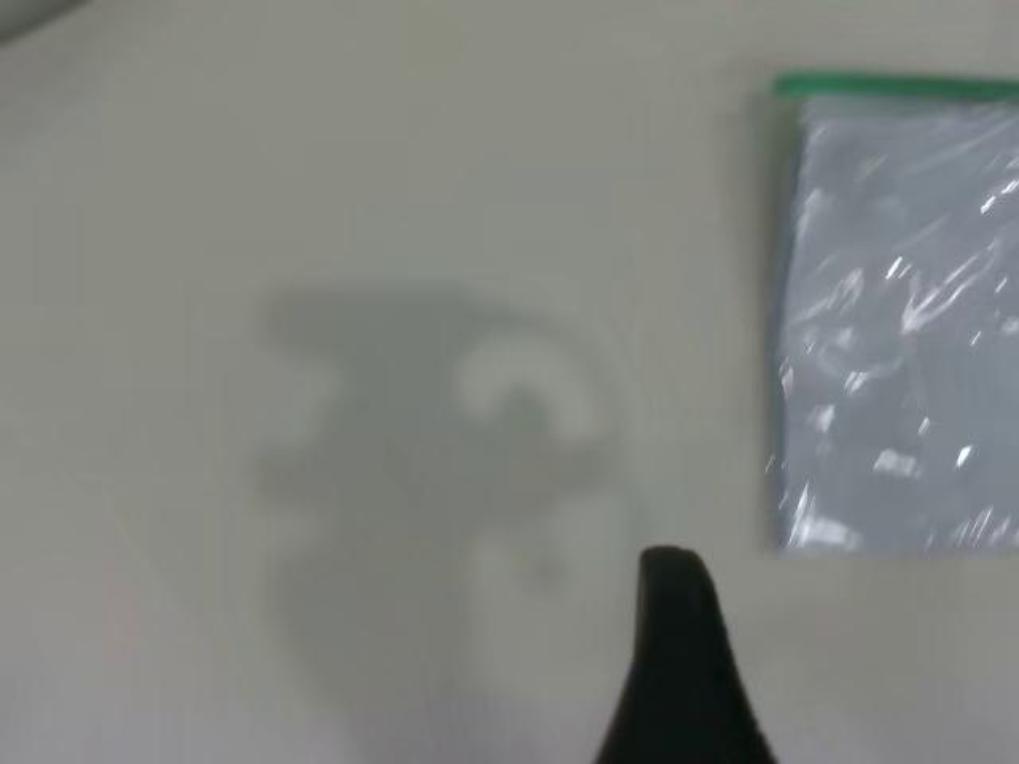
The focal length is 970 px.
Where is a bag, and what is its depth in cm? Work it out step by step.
Location: (908, 319)
Opposite edges: (891, 75), (891, 554)
Size in the image = 554 − 75 = 479 px
True size ≈ 24.0 cm
Depth = focal length × true size / size in the image = 970 × 24.0 / 479 = 48.6 cm
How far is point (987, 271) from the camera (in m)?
0.496
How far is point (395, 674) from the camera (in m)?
0.474
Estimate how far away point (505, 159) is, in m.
0.472
